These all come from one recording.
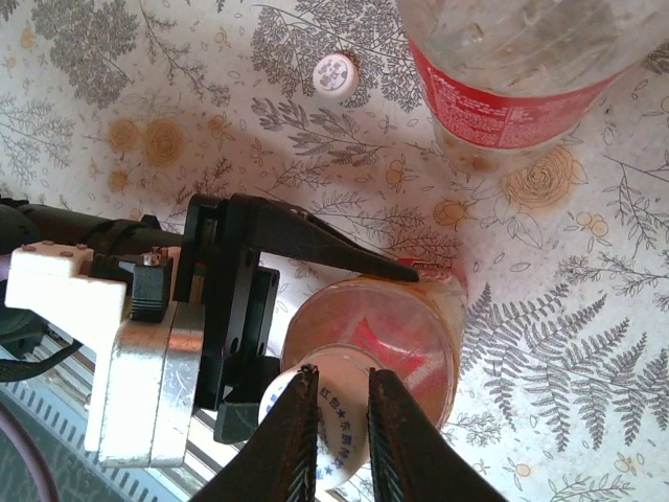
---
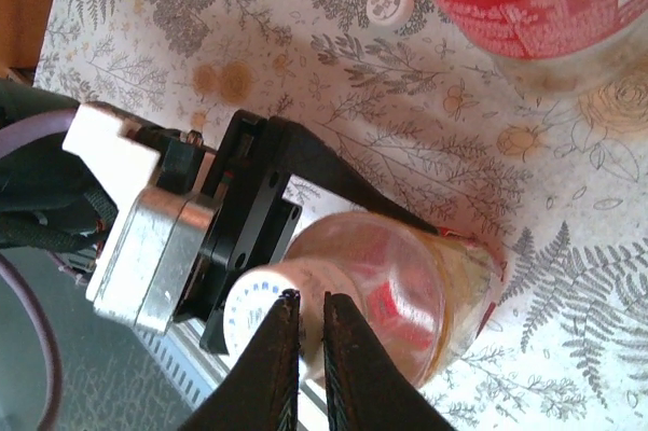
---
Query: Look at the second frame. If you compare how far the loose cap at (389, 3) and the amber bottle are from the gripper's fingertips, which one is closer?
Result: the amber bottle
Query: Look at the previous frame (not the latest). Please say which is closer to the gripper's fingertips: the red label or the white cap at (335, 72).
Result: the red label
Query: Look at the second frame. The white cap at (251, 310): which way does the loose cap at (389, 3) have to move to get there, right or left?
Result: left
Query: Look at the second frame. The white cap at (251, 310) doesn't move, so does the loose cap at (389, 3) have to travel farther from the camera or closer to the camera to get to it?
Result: closer
